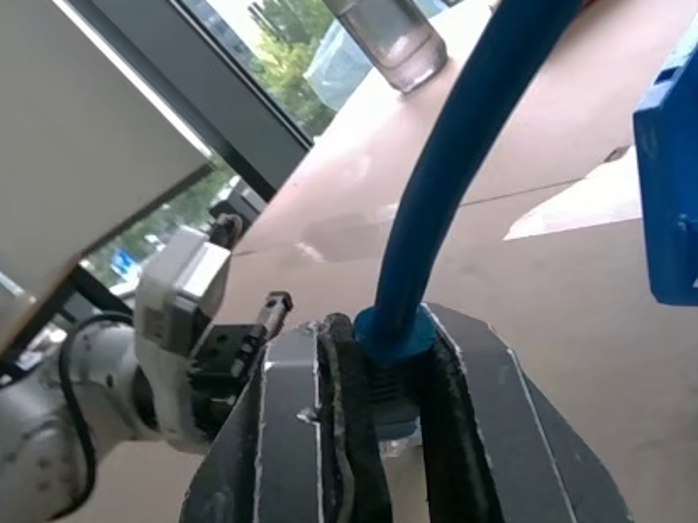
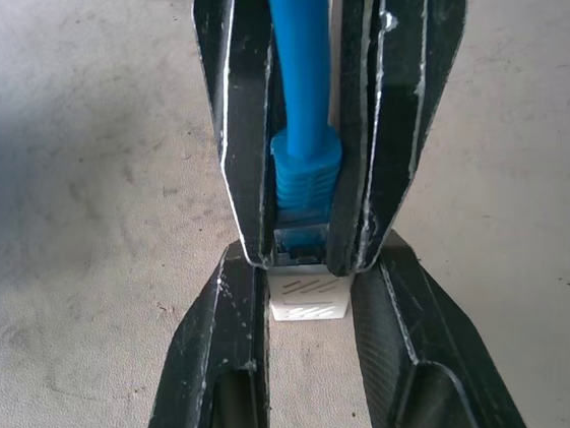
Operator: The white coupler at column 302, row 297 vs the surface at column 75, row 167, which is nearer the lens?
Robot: The white coupler at column 302, row 297 is closer.
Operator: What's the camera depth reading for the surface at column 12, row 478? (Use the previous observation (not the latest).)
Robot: I'd estimate 320 millimeters.
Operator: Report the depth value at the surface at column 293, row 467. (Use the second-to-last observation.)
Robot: The surface at column 293, row 467 sits about 63 millimeters away.
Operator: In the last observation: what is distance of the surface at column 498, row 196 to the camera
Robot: 123 millimeters.
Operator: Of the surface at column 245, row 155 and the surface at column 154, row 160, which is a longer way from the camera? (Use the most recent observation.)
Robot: The surface at column 154, row 160.
